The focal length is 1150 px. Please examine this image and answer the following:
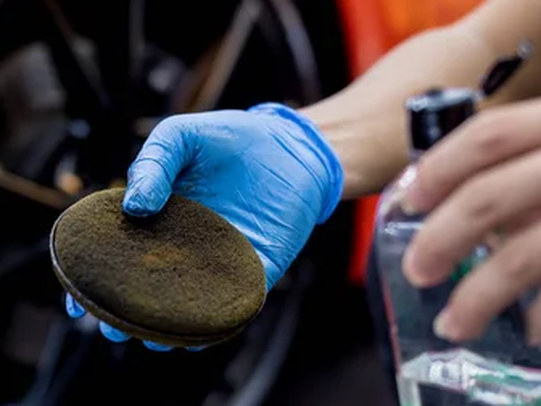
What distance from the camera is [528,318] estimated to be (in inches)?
22.3

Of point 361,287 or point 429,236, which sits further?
point 361,287

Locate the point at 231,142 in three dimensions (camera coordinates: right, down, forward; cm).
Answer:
(-3, -4, 78)

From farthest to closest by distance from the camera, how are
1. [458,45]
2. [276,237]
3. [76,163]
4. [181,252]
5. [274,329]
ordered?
1. [274,329]
2. [76,163]
3. [458,45]
4. [276,237]
5. [181,252]

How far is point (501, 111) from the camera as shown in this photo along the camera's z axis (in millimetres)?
543

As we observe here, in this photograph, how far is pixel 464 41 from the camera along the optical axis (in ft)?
3.35

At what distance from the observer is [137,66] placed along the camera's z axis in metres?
1.32

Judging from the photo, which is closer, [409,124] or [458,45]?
[409,124]

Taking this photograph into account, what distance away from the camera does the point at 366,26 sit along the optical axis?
1.50 m

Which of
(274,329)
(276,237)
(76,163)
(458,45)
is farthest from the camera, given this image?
(274,329)

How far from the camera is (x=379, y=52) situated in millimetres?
1502

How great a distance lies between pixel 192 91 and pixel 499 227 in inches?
34.9

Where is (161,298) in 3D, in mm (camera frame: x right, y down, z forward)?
(-58, 51, 614)

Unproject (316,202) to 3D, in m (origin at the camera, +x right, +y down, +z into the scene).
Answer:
(0.03, 0.00, 0.83)

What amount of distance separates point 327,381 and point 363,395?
0.06 m

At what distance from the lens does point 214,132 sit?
0.77 meters

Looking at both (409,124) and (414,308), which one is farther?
(414,308)

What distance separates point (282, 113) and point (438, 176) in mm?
338

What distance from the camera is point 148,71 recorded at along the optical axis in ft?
4.47

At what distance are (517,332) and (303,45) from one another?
2.56 feet

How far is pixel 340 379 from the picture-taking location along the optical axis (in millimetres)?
1710

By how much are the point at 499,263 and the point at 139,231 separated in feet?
0.73

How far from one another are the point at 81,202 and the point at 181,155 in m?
0.08
